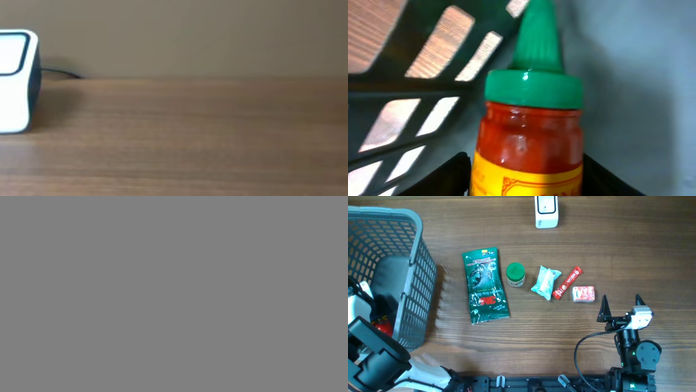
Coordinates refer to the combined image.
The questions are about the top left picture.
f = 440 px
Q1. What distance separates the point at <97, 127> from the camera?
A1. 20.0 inches

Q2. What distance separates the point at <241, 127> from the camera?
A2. 20.2 inches

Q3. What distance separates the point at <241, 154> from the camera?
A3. 18.3 inches

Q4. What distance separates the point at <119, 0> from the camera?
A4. 23.2 inches

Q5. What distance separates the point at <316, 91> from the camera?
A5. 23.7 inches

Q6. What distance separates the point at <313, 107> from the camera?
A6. 22.1 inches

